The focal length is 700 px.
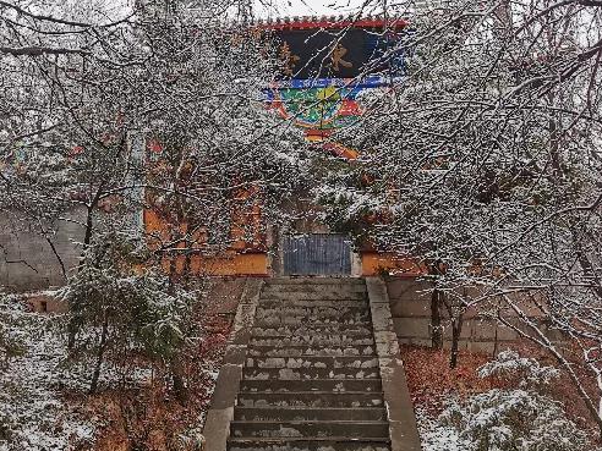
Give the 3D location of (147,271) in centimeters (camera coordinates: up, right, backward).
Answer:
(-54, -178, -805)

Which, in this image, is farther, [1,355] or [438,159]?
[1,355]

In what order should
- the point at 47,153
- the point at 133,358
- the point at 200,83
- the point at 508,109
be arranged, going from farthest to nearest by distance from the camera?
the point at 47,153 → the point at 133,358 → the point at 200,83 → the point at 508,109

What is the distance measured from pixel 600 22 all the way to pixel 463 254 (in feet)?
14.5

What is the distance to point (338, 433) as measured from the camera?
9.06 m

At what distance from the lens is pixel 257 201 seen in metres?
12.5

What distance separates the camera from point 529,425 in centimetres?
701

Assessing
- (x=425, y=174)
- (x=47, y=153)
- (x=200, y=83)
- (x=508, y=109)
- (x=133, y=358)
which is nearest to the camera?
(x=508, y=109)

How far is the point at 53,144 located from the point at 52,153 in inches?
58.5

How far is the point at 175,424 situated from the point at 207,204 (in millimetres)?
2790

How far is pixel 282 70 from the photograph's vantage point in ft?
43.4

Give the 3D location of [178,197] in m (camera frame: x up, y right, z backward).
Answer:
(0.37, -1.63, -9.20)

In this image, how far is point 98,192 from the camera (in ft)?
27.0

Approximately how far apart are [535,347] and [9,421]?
8.38 meters

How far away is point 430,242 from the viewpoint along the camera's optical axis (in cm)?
929

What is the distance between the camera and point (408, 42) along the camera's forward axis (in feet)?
11.2

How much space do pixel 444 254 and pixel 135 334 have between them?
3541 mm

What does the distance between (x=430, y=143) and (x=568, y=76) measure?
39.3 inches

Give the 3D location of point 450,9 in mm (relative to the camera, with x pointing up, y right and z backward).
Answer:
(1137, 784, -3699)

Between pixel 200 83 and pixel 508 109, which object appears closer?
pixel 508 109

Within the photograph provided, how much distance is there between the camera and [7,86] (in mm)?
6257

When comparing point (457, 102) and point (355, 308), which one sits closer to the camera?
point (457, 102)

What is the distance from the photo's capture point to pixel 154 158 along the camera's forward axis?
10414 millimetres
